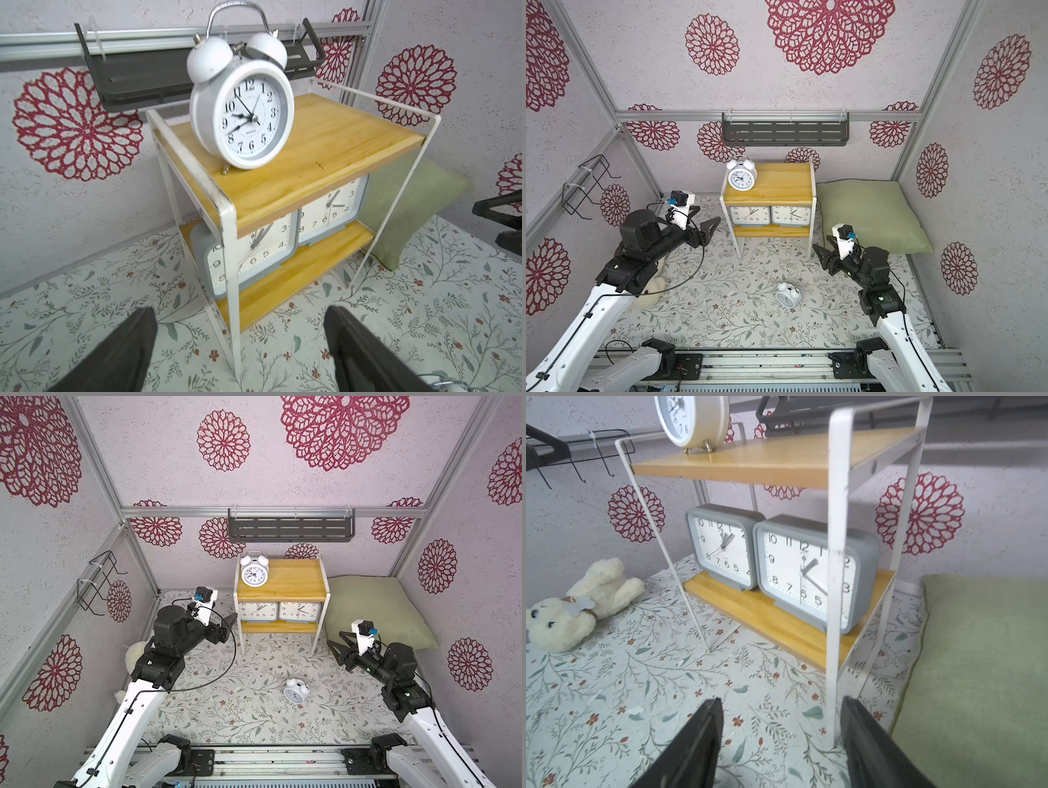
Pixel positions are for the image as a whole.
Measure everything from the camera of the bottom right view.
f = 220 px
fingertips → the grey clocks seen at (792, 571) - 19.3 cm
